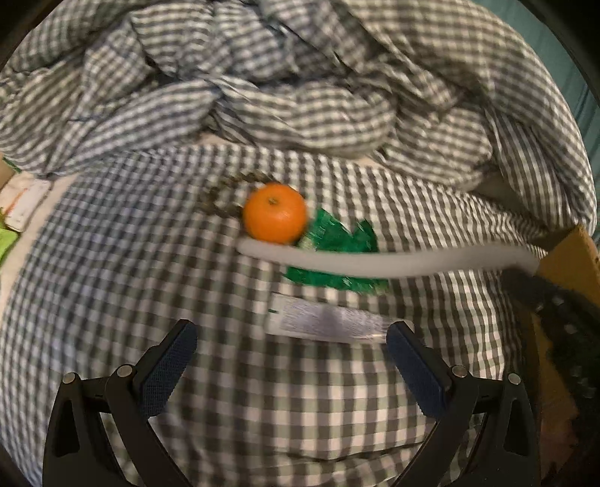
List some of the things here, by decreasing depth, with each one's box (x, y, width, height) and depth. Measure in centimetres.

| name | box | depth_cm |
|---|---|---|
| beaded bracelet | [196, 170, 80, 49] | 22.3 |
| green plastic wrapper | [285, 208, 103, 86] | 19.6 |
| white packet | [265, 293, 133, 50] | 17.0 |

